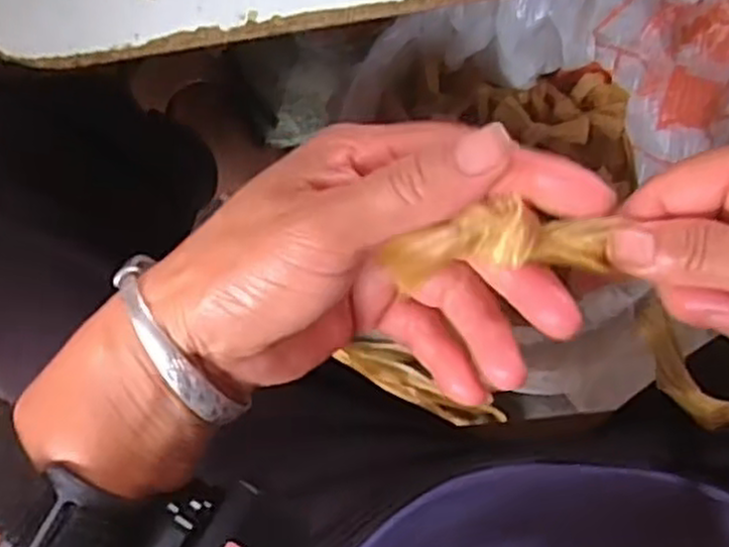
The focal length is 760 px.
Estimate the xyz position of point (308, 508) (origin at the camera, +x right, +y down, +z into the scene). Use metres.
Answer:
(-0.031, 0.129, 0.420)

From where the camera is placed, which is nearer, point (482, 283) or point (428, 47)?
point (482, 283)

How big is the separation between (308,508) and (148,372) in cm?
21.6

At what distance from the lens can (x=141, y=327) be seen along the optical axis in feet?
0.750

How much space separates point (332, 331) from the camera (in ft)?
0.870

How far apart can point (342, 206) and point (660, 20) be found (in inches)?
15.76

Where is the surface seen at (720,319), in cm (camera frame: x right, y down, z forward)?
(11.6, 1.5, 25.1)

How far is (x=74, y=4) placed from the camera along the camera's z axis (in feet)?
1.070

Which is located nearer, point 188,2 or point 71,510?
point 71,510

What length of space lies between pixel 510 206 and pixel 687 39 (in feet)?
1.227

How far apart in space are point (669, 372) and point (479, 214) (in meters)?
0.252

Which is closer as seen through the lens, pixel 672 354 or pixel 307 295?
pixel 307 295

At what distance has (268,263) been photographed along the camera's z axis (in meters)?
0.212

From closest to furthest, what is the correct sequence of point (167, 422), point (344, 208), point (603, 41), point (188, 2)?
point (344, 208)
point (167, 422)
point (188, 2)
point (603, 41)

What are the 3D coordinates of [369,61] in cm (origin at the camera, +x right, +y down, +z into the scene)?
(0.4, -15.5, 55.4)

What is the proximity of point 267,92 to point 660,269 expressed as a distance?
0.479 m

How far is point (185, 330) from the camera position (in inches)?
8.91

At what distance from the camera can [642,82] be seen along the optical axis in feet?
1.745

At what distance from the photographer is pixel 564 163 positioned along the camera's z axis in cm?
22.8

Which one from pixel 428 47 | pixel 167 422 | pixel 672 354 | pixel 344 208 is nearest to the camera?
pixel 344 208

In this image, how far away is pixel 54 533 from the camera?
0.223m

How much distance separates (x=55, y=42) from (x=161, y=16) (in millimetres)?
49

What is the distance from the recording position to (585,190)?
0.231 m
